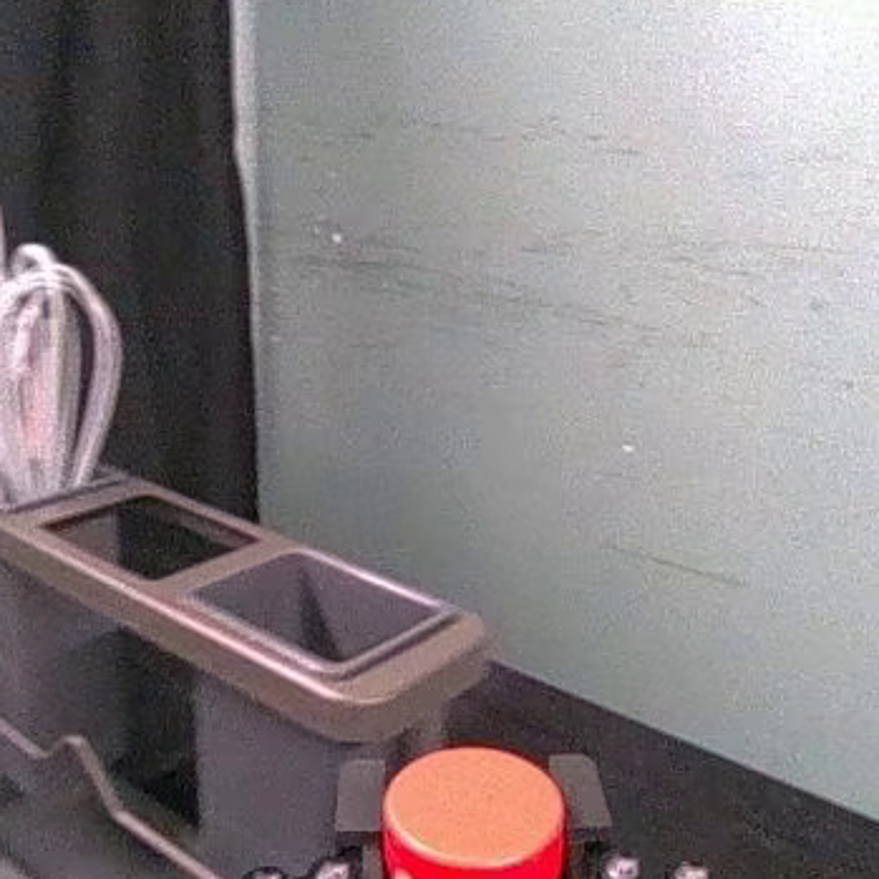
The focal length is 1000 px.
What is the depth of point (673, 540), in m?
0.79
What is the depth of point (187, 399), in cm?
101.1
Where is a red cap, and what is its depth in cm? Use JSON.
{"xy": [469, 812], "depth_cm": 13.3}
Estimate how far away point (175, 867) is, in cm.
38.6
